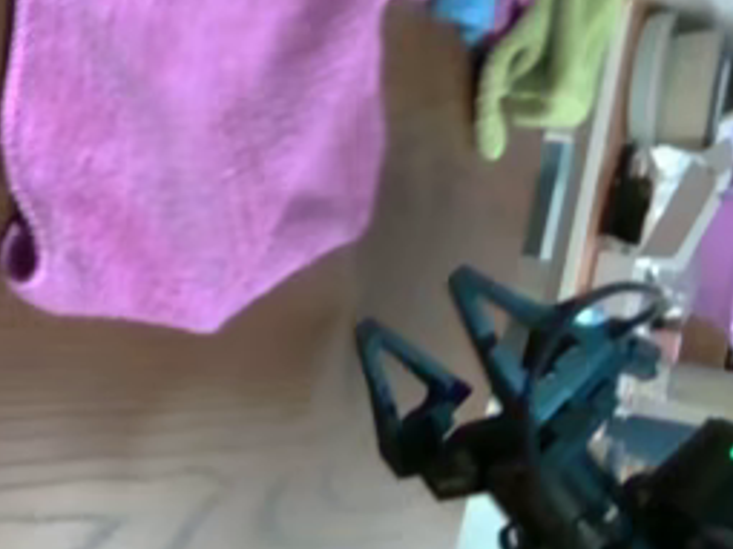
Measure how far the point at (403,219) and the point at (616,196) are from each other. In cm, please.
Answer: About 81.0 centimeters.
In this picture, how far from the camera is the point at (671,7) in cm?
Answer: Close to 130.8 centimeters.
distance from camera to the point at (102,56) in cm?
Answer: That's 28.2 centimeters.
